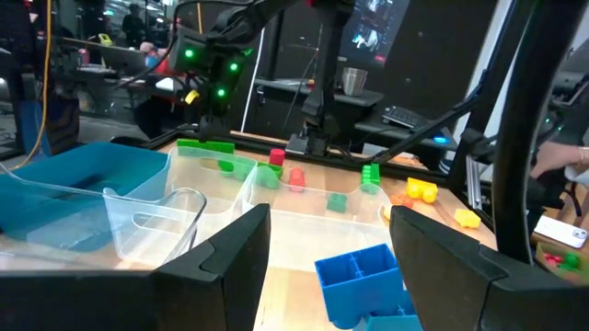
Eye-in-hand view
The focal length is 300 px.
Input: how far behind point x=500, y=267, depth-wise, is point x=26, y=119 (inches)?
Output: about 91.9 inches
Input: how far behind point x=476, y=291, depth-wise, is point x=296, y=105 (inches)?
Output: about 44.1 inches
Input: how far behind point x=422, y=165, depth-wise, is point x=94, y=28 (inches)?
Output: about 65.4 inches
